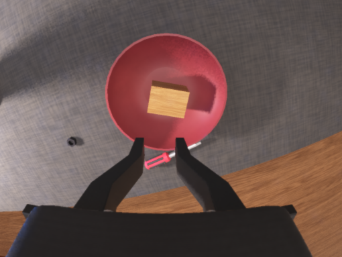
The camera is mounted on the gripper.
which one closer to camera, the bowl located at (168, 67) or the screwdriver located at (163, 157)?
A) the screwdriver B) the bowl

B) the bowl

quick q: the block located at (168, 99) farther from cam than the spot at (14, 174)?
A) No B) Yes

A) No

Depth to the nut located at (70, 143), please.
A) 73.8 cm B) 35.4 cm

B) 35.4 cm

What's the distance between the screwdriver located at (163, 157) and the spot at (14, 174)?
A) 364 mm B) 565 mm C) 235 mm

A) 364 mm

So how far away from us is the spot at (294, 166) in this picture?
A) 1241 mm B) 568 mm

A) 1241 mm

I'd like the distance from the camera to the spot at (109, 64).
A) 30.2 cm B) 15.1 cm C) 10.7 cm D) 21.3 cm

A) 30.2 cm

